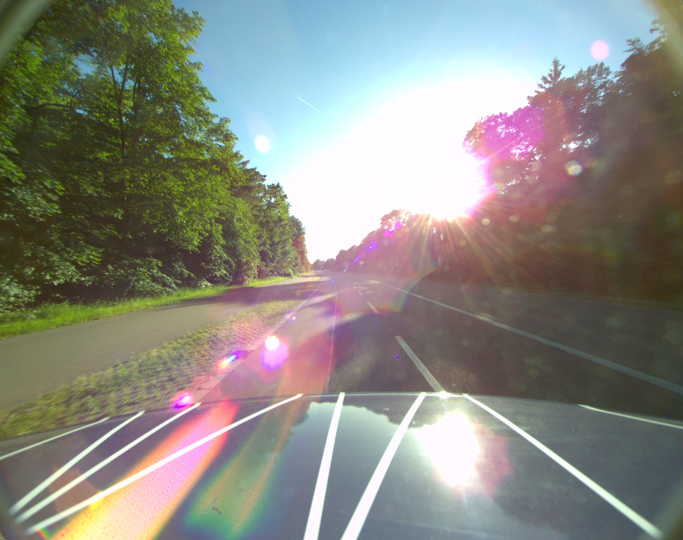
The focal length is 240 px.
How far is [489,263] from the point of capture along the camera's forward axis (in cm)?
2420

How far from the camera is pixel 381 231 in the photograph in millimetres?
67990

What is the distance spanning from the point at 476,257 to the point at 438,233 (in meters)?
18.6

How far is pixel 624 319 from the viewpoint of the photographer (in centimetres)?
716

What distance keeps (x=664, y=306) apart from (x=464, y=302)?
26.1 ft

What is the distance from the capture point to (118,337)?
20.0 feet

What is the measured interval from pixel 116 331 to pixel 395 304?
9845 mm

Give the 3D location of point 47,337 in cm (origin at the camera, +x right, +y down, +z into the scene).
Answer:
(-753, 165, 612)

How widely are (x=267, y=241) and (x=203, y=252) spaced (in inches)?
616

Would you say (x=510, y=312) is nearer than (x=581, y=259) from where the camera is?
Yes

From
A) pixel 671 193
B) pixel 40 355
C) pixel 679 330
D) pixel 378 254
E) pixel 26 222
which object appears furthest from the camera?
pixel 378 254

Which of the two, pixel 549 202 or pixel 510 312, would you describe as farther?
pixel 549 202

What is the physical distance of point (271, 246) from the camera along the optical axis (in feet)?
125

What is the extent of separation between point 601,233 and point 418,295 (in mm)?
10606

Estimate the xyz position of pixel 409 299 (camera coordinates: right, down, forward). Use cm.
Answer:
(352, 142, 1267)

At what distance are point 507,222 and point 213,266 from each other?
26.6 metres

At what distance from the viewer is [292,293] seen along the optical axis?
17118 mm

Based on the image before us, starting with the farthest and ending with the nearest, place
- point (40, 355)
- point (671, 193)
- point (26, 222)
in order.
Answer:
1. point (671, 193)
2. point (26, 222)
3. point (40, 355)

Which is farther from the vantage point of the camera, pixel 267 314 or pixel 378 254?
pixel 378 254

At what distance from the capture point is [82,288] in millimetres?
10245

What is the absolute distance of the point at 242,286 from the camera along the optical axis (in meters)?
21.0

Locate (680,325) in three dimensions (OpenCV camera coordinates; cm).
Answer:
(906, 140, 643)

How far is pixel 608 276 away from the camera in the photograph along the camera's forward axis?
14631 mm
